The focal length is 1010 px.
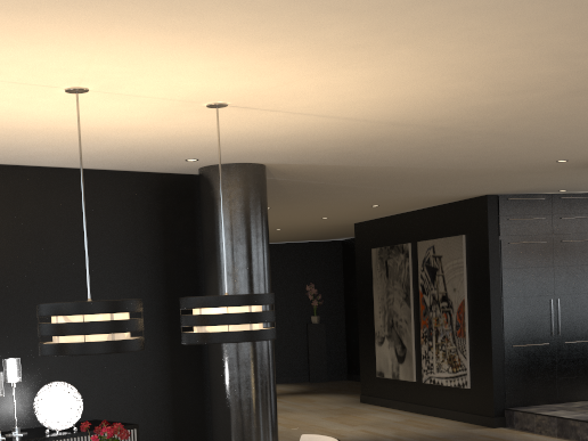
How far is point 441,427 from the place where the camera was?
12.0 metres

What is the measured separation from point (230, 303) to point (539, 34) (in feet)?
6.61

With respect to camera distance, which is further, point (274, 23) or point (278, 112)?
point (278, 112)

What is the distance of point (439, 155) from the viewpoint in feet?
27.6

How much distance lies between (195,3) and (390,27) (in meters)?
0.92

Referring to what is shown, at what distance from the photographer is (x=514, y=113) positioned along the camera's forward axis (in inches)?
261

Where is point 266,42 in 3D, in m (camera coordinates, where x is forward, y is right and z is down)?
(4.47, -0.12, -0.75)

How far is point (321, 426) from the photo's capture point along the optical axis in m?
12.6

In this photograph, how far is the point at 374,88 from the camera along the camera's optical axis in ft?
18.3

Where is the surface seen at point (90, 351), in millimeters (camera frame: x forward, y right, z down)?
(4767, -979, 625)

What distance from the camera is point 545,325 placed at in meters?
12.1

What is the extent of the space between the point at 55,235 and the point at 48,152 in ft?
2.88

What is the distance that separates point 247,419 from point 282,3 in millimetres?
4711

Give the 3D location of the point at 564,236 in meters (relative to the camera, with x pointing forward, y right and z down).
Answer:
(12.34, 3.22, 0.21)

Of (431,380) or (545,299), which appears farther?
(431,380)

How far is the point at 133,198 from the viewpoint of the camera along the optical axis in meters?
8.20

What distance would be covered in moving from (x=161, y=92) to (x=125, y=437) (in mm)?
1789

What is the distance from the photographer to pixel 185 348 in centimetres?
840

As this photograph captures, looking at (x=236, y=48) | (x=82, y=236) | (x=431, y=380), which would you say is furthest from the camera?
(x=431, y=380)

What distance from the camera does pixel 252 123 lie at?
6408mm

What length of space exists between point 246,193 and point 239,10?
421 cm

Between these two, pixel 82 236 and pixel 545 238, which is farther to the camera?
pixel 545 238

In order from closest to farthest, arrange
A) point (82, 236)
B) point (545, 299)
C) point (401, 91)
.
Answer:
point (401, 91)
point (82, 236)
point (545, 299)
